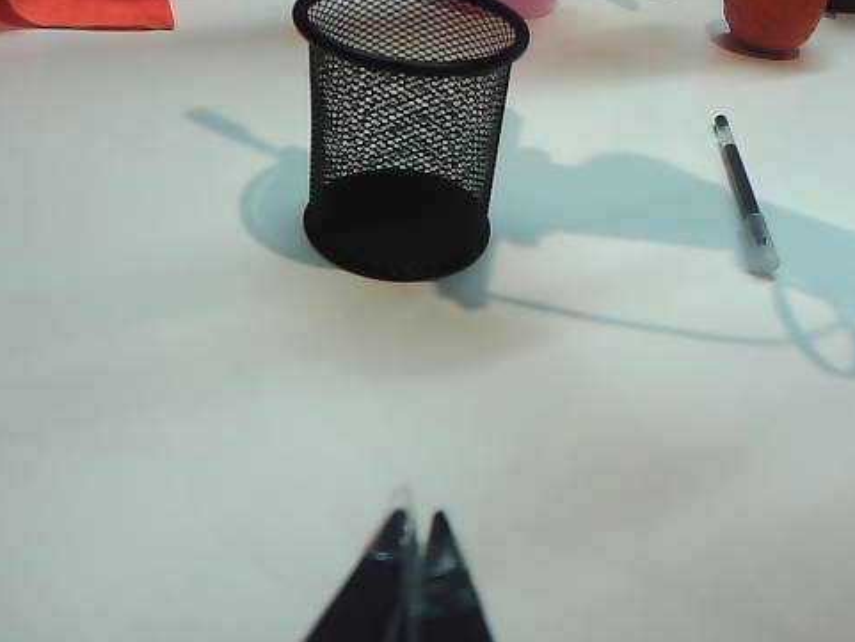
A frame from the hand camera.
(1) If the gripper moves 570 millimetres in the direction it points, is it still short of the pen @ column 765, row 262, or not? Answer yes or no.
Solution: no
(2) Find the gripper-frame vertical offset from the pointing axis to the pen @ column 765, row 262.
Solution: down: 123 millimetres
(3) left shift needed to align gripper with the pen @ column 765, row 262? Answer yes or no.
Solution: no
